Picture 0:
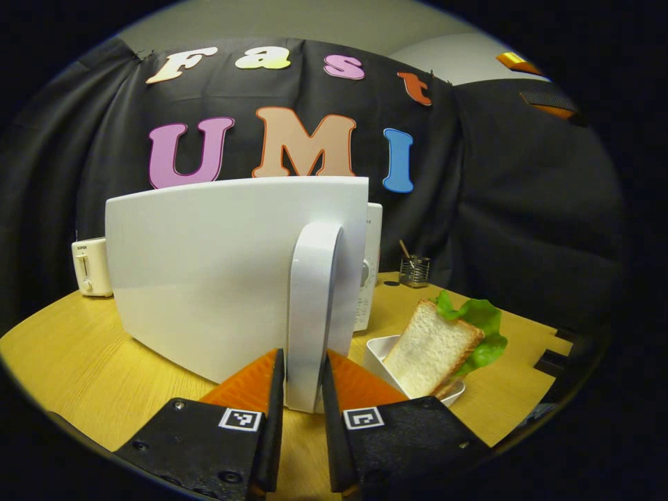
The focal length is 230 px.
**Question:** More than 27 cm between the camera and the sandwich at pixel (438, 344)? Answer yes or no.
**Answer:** No.

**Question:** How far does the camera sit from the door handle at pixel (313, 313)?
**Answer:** 10.3 cm.

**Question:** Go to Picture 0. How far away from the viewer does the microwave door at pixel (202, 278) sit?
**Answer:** 13.9 cm.

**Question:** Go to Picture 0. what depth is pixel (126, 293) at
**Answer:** 17.1 cm.

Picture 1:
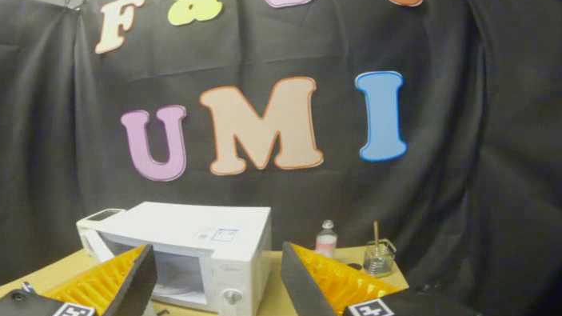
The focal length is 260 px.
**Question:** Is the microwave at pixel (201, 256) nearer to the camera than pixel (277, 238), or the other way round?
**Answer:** The microwave at pixel (201, 256).

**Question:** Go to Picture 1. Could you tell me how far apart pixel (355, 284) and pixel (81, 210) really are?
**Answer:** 127.7 cm.

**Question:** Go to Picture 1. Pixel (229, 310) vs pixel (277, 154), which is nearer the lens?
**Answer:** Pixel (229, 310).

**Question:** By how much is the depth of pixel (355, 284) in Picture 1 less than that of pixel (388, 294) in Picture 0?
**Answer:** 49.0 cm.

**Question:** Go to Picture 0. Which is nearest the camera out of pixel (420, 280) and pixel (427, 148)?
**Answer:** Pixel (420, 280).

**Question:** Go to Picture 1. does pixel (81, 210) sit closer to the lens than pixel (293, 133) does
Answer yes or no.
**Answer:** No.

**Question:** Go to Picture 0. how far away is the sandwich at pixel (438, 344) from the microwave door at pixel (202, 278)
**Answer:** 22.1 cm.

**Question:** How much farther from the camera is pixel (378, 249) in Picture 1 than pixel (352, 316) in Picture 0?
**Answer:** 57.3 cm.

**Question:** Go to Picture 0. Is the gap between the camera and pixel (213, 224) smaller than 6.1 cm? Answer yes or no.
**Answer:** No.

